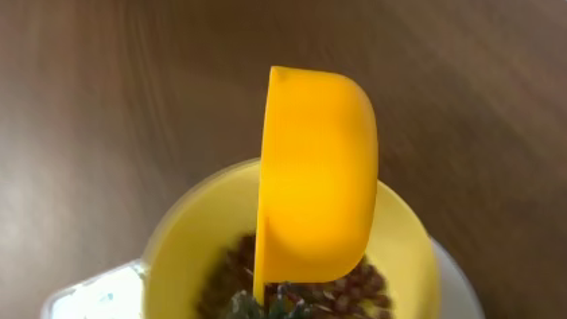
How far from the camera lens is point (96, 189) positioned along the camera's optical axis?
0.32 meters

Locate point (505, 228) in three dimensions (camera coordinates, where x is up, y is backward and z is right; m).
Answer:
(-0.042, -0.272, 0.136)

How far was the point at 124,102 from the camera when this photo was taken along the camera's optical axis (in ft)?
1.27

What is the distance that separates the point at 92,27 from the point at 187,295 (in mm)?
393

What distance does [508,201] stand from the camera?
11.19 inches

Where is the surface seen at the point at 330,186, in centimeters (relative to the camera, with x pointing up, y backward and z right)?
(-0.6, -10.6, 1.1)

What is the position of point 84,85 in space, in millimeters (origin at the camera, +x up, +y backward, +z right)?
(71, -411, -192)

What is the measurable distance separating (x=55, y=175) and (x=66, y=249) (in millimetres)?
75

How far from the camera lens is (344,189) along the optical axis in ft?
0.35

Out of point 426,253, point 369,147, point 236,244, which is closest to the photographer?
point 369,147

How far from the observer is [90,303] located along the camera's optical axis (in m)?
0.24

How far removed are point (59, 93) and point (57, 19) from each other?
0.15m

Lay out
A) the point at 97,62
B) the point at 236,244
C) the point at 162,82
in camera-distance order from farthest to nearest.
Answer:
the point at 97,62, the point at 162,82, the point at 236,244

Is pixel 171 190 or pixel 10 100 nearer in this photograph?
pixel 171 190

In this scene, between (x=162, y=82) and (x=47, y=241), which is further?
(x=162, y=82)

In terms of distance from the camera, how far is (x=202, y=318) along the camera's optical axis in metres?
0.20

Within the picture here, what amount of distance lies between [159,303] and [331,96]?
0.394ft

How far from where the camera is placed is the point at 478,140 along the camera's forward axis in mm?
320

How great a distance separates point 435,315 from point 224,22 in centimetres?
38.2

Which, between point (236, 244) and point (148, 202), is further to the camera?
point (148, 202)

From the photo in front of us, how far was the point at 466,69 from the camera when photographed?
37.2cm

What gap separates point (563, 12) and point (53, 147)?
0.47 m

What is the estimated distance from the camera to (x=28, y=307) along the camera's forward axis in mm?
266
